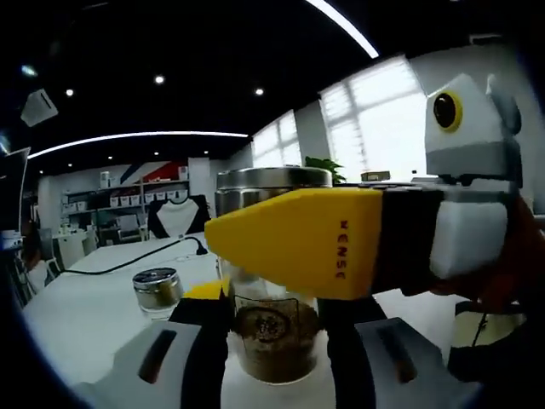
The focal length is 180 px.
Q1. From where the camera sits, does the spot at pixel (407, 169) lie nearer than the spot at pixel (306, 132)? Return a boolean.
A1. true

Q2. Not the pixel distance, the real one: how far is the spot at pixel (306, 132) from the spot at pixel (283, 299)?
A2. ~3.27 metres

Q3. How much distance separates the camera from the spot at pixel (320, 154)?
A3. ~2.84 metres

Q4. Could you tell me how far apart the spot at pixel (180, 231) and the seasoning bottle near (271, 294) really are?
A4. ~1.19 metres

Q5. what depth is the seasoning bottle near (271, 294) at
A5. ~0.07 metres

